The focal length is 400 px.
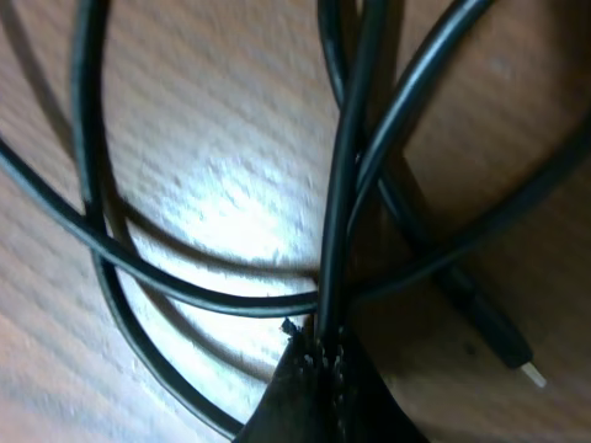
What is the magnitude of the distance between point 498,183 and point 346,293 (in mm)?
40

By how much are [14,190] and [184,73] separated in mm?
56

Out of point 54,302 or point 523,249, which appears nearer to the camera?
point 523,249

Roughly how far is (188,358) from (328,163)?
0.064 m

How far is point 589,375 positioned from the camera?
87mm

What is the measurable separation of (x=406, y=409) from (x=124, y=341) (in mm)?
76

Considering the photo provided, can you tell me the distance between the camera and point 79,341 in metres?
0.113

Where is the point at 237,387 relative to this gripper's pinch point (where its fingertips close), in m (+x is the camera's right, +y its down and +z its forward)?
(-0.020, 0.009, 0.011)

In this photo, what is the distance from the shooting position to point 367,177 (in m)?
0.081

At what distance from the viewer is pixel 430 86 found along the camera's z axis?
7.8cm

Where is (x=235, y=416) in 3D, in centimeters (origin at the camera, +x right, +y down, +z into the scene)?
(-1.6, 5.3, 10.9)

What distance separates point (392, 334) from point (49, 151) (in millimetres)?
94

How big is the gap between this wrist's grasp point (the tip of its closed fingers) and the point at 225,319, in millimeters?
25

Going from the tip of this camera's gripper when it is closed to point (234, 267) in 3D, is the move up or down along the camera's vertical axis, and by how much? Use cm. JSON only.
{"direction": "up", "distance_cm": 2.3}

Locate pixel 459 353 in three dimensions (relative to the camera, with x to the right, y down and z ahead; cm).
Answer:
(3.9, 3.1, 9.1)

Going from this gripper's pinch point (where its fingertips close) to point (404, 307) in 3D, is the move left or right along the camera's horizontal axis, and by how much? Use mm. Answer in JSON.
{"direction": "right", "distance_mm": 21}

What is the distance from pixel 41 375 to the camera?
0.119 meters

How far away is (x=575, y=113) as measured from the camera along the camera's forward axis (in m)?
0.074

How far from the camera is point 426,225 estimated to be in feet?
0.275

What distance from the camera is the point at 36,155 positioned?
0.101 meters

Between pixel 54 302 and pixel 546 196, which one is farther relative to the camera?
pixel 54 302

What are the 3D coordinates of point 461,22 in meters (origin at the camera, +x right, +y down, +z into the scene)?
(0.031, -0.037, 0.072)

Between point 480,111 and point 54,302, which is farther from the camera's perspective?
point 54,302

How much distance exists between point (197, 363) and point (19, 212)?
2.38 inches

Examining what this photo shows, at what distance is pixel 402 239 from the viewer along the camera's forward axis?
0.086 meters
